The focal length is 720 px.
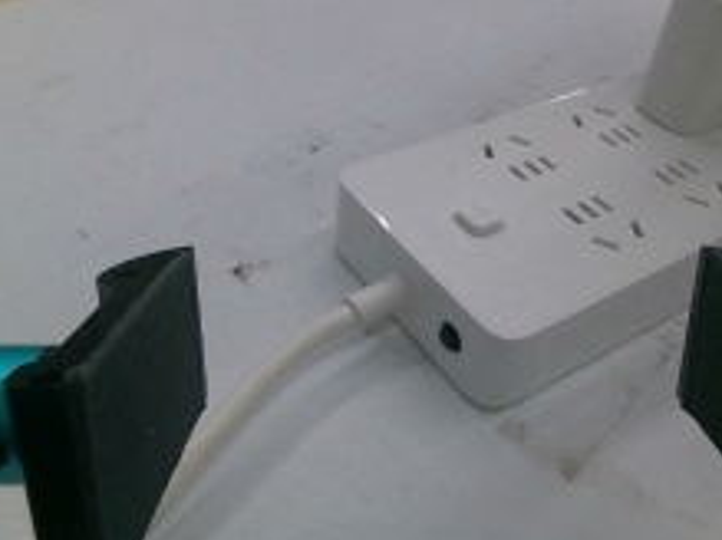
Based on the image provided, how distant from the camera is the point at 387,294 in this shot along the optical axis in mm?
208

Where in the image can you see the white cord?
(248,386)

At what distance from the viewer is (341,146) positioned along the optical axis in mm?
292

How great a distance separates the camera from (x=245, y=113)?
1.013ft

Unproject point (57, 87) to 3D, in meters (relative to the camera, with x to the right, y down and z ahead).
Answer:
(-0.133, -0.080, 0.319)

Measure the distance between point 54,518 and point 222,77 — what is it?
28.3 centimetres

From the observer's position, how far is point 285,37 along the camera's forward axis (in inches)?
14.29

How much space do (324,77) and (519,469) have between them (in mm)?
214

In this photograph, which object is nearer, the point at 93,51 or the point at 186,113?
the point at 186,113

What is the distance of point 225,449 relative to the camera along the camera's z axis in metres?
0.19

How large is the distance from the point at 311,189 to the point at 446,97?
0.09 metres

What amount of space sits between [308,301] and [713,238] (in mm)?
126

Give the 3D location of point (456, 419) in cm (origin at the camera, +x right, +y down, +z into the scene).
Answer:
(2.6, 4.1, 19.5)

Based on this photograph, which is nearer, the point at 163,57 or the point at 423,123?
the point at 423,123

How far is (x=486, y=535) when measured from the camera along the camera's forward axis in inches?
6.73

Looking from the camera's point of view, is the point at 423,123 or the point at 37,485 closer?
the point at 37,485

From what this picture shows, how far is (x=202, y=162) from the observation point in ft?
0.92

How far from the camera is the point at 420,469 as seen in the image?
18.4cm
